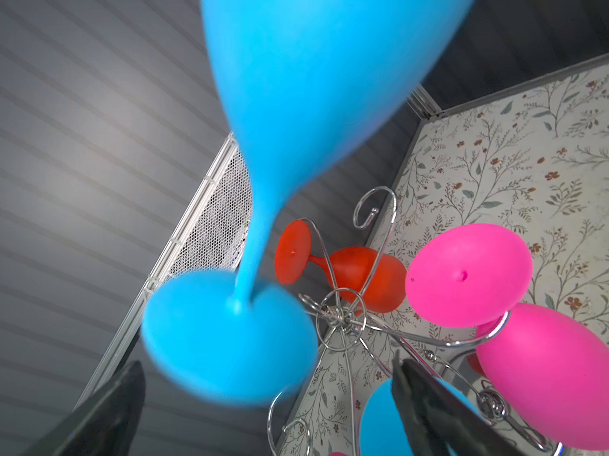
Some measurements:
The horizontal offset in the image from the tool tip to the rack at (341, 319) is seven centimetres right.
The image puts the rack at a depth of twenty-four centimetres.
